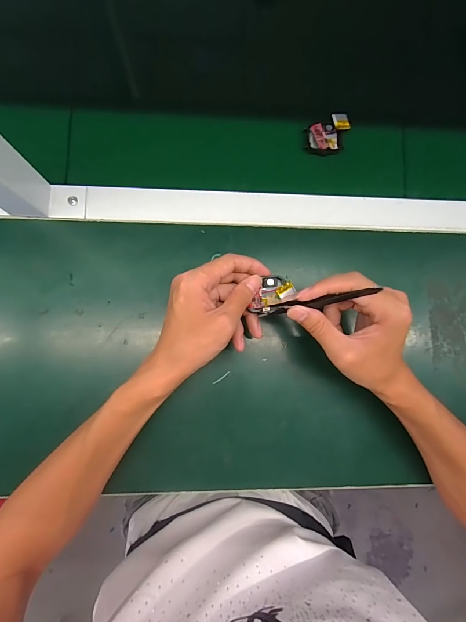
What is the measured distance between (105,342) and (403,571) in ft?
4.231

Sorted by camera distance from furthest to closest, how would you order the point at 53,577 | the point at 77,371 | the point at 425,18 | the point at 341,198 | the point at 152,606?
the point at 53,577 > the point at 425,18 > the point at 341,198 > the point at 77,371 > the point at 152,606

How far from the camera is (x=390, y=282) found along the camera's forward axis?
0.394 metres

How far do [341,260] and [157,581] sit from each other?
1.226ft

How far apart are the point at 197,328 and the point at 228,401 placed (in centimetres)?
12.0

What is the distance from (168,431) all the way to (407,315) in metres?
0.261

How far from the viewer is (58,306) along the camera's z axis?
35.9 centimetres

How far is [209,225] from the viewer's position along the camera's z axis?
14.85 inches

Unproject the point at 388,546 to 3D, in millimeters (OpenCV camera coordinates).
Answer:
(507, 768, 1052)

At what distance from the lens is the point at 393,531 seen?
1.047 meters

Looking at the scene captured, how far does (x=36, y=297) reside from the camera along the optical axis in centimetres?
36.0

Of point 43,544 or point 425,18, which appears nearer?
point 43,544

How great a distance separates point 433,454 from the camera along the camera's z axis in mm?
327

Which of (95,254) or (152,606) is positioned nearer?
(152,606)

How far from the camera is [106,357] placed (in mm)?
352

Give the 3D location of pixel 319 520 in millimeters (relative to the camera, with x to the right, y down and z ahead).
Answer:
(129, 314, 484)

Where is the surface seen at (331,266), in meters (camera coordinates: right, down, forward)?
(0.118, -0.053, 0.389)

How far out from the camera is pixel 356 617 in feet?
0.866

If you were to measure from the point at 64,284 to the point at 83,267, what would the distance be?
28 millimetres

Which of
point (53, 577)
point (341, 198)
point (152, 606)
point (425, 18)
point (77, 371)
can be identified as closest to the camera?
point (152, 606)

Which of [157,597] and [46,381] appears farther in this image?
[46,381]

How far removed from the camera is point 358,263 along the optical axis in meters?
0.392

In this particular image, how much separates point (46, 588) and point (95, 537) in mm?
163
